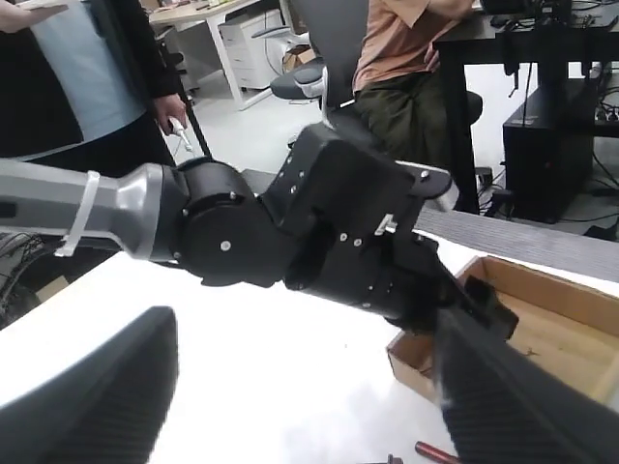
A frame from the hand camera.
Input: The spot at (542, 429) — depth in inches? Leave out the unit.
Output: 2.8
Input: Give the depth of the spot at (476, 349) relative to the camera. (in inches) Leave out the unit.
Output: 3.8
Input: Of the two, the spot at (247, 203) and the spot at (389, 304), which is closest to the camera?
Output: spot at (247, 203)
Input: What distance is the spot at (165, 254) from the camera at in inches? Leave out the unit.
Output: 10.2
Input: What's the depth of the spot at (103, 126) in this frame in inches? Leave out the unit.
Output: 39.8
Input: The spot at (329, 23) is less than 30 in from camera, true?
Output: No
